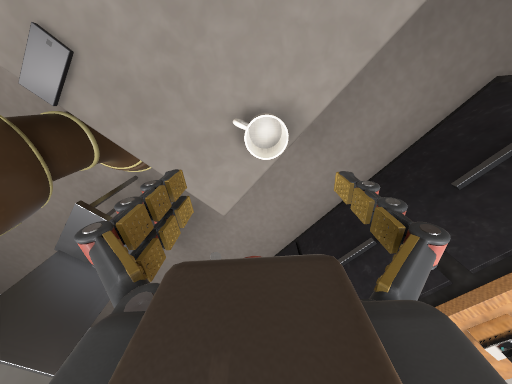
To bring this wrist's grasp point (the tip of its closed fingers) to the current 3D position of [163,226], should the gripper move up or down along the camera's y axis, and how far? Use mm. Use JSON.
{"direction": "down", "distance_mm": 30}

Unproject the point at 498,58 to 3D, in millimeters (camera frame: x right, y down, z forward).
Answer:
(1352, -744, 1033)

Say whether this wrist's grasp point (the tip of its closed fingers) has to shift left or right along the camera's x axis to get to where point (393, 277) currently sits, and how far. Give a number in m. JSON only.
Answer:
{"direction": "right", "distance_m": 0.047}

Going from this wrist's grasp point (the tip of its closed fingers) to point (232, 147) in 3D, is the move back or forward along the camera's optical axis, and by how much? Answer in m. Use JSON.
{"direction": "forward", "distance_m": 0.354}

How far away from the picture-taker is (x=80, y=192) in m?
1.47

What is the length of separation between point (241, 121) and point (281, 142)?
0.11 metres

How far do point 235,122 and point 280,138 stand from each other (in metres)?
0.14

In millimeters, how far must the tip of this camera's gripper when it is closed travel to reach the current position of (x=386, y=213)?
97

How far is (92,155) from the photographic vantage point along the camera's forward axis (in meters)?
0.82

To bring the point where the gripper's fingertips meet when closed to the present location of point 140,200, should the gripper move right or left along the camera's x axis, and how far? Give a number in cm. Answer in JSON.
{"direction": "left", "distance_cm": 7.4}

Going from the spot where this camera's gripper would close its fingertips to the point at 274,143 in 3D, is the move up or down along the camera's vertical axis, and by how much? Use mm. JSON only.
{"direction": "up", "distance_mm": 128}

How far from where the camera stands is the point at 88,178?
4.633ft

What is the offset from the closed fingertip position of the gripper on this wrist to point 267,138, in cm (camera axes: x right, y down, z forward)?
(2.7, -14.0, 33.5)

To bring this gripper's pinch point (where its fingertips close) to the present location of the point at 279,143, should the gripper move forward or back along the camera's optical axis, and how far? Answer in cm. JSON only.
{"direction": "forward", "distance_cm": 31.8}

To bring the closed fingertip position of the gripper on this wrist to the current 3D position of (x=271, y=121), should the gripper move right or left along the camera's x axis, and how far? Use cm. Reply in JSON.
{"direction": "right", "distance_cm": 3.7}

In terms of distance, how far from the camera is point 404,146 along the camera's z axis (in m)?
1.26

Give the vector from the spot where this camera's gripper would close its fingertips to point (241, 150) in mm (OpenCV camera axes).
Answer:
(-45, -113, 358)

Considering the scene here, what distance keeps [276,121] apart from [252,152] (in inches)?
4.67

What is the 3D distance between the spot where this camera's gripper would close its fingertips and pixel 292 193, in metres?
1.30

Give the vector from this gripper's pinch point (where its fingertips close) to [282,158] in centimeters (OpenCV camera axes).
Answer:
(18.4, -23.2, 114.6)
